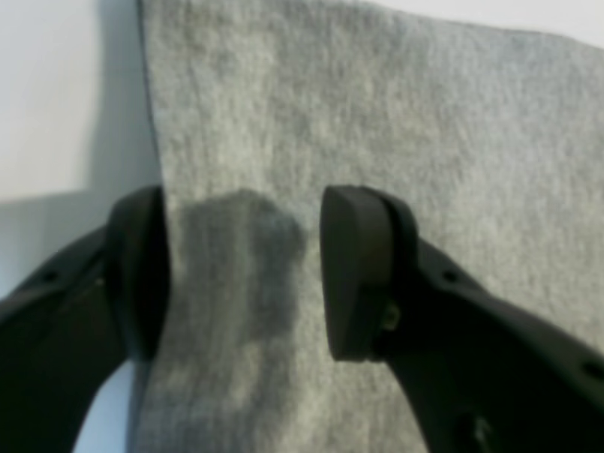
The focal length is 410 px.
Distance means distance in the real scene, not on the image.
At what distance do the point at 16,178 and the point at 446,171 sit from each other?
0.112 metres

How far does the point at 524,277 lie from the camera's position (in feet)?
0.414

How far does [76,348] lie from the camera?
0.067 meters

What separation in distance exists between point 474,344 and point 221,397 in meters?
0.053

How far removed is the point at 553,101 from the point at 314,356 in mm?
120

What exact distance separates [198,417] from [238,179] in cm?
5.4

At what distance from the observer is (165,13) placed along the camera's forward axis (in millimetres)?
97

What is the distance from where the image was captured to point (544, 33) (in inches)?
6.01

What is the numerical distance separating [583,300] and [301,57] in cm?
11.3

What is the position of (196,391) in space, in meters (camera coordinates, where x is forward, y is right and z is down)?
(0.086, -0.023, 0.036)

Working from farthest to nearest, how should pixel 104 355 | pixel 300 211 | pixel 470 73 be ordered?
pixel 470 73
pixel 300 211
pixel 104 355

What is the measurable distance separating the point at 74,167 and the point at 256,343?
2.42 inches

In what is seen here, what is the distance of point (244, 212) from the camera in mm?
94

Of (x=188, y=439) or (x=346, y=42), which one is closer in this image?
(x=188, y=439)

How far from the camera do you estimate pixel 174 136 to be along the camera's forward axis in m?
0.090

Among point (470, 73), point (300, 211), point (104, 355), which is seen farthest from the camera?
point (470, 73)

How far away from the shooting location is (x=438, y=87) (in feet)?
0.423

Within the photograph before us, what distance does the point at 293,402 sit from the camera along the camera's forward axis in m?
0.094

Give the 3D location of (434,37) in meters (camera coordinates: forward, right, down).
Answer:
(0.132, 0.040, -0.058)

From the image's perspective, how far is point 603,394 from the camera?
5.5cm

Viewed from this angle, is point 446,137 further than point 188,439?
Yes

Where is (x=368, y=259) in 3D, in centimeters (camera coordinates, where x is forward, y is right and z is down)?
(7.7, 1.2, 0.6)
